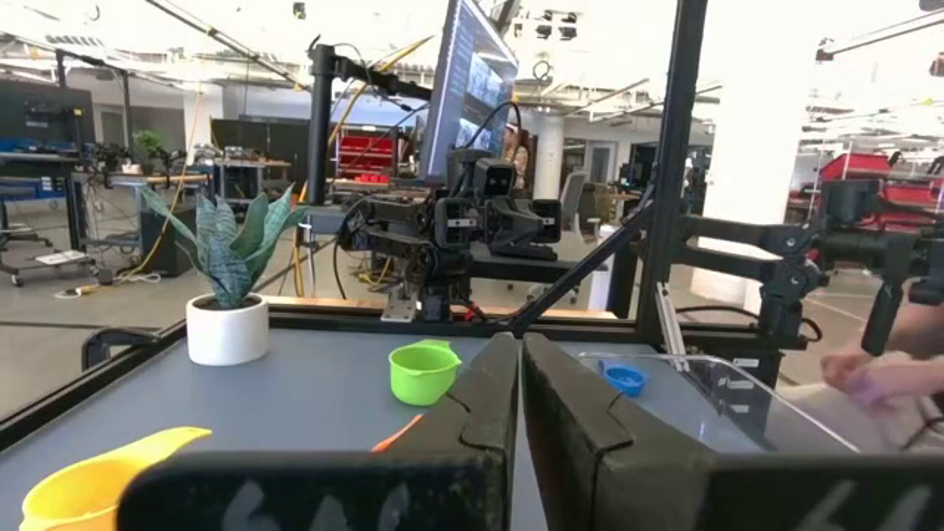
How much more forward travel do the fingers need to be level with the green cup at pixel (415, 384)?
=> 35.4cm forward.
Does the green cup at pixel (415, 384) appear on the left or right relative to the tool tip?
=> That's left.
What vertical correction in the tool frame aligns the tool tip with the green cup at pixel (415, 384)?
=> Shift 24.0cm down.
